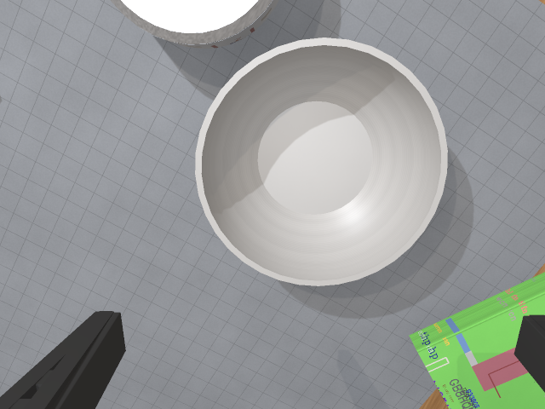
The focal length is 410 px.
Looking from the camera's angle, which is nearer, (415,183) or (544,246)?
(415,183)

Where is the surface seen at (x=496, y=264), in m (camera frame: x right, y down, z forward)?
(0.133, 0.036, 0.240)

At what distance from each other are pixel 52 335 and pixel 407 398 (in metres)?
0.23

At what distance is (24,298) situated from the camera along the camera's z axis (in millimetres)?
251

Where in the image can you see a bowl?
(321, 162)

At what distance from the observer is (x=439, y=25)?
0.665ft

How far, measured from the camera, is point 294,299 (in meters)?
0.25

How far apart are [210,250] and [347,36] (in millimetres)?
138

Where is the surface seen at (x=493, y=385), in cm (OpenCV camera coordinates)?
(13.5, 11.0, 24.6)

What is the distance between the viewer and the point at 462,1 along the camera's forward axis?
199 millimetres

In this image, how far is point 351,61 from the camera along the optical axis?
18.5cm

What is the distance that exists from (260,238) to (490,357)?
156 mm

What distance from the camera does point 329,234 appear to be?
22.4 cm

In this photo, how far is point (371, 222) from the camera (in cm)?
21.8

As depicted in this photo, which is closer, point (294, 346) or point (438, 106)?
point (438, 106)

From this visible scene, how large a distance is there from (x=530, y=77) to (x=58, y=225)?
0.27 meters

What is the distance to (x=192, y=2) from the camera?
6.66 inches

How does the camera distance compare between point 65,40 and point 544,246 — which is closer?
point 65,40
